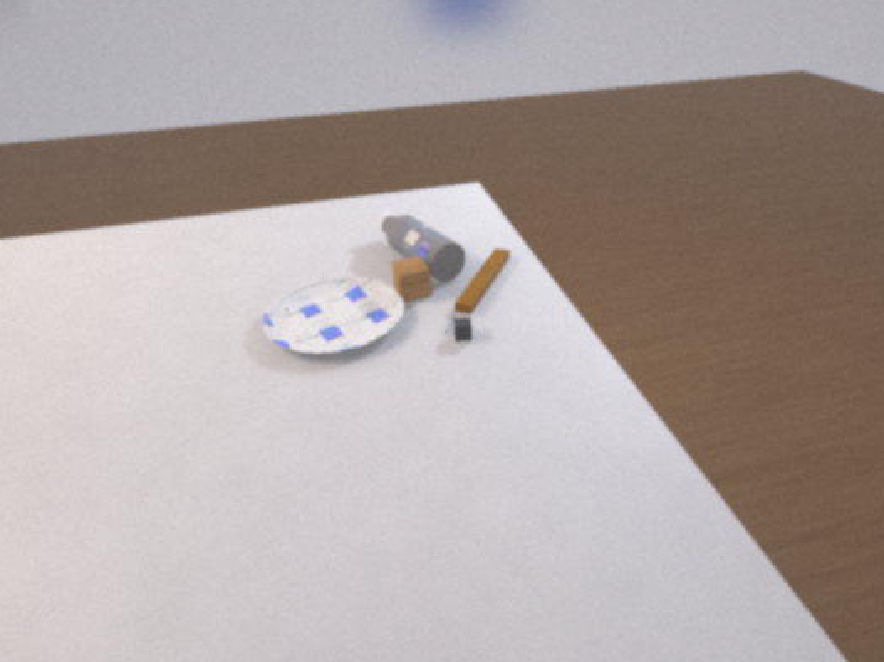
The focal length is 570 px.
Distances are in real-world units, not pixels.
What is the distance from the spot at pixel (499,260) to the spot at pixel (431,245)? Roughly 10 centimetres
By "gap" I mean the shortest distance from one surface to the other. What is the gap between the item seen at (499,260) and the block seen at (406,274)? Roughly 4 centimetres
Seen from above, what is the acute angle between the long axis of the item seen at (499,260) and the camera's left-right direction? Roughly 67 degrees
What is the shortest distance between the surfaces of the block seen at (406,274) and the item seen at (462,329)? Roughly 9 centimetres
